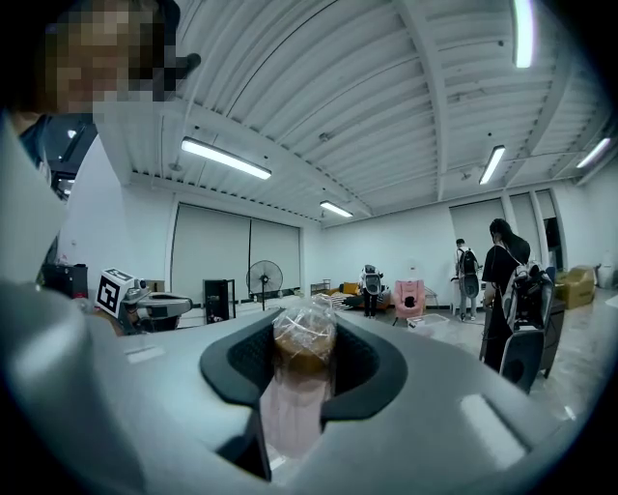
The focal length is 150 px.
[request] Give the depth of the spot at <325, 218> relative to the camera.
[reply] About 5.16 m.
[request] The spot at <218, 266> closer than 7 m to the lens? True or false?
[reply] True.
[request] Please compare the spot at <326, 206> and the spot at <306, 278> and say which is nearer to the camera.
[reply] The spot at <326, 206>.
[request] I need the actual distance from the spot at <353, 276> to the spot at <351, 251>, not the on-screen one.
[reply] About 0.83 m.
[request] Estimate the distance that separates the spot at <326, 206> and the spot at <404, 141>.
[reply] About 1.83 m.
